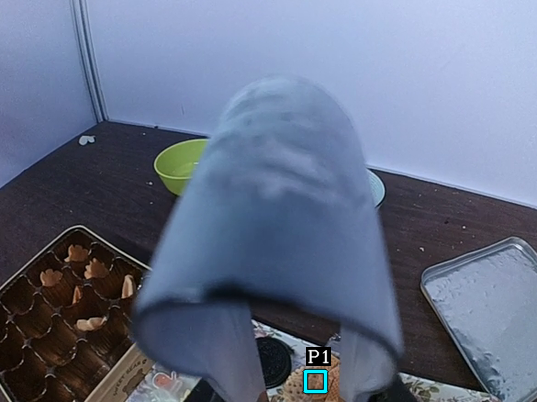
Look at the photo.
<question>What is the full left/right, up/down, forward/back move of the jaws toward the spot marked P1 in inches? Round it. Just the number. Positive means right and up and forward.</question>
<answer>[1, -5, 3]</answer>
